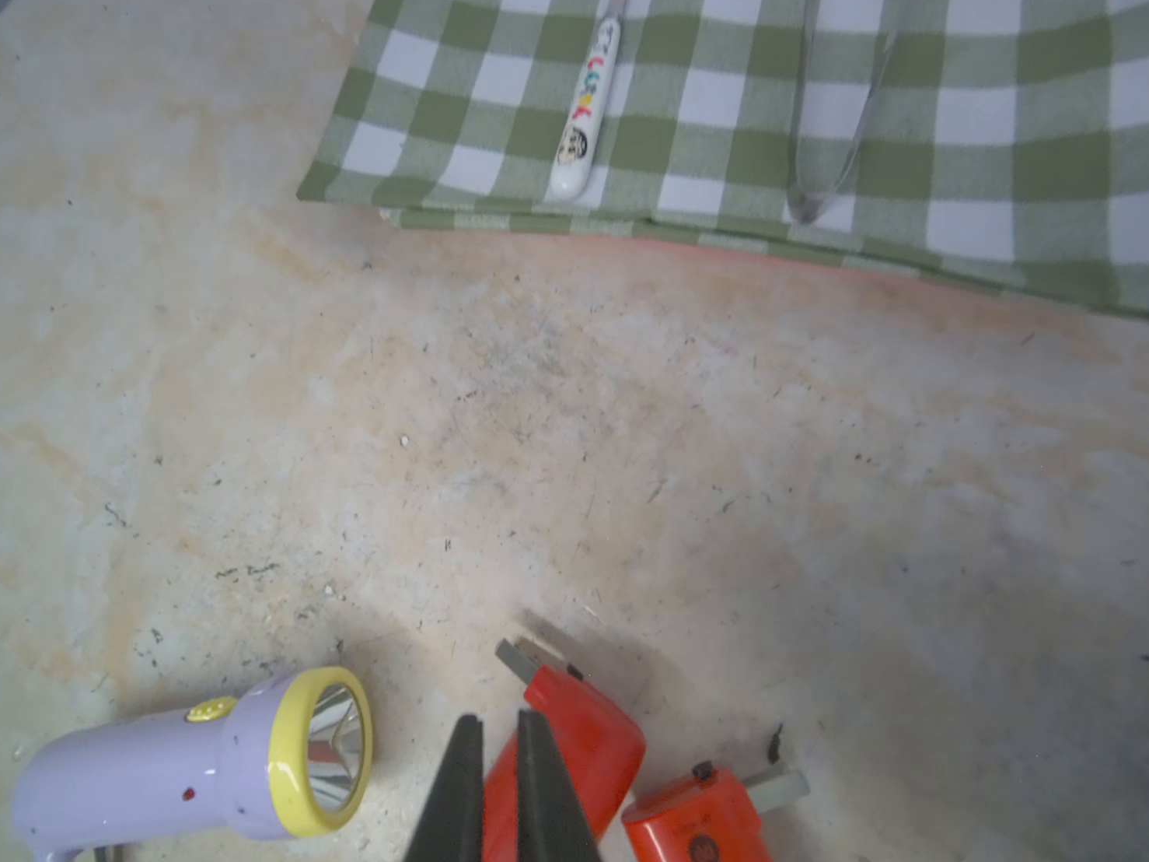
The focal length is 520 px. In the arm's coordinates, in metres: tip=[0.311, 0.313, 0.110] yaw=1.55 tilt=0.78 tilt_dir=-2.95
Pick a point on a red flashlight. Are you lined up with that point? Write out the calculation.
Red flashlight: at (581, 747)
Where the gripper would land, going straight down: (552, 673)
Error right in the image ≈ 0.009 m
Error up in the image ≈ -0.017 m
Image right, in the arm's axes = (cos(yaw), sin(yaw)) = (cos(1.55), sin(1.55)) = (0.021, 1.000)
Image up, in the arm's axes = (-sin(yaw), cos(yaw)) = (-1.000, 0.021)
Move = error right × image right + error up × image up = 0.009 × (0.021, 1.000) + (-0.017) × (-1.000, 0.021) = (0.017, 0.009) m
Goal = tip + move = (0.311, 0.313) + (0.017, 0.009) = (0.328, 0.322) m
Distance to move = √(0.017² + 0.009²) = 0.019 m
Lined up (within 0.02 m)? 0.019 < 0.02, so yes
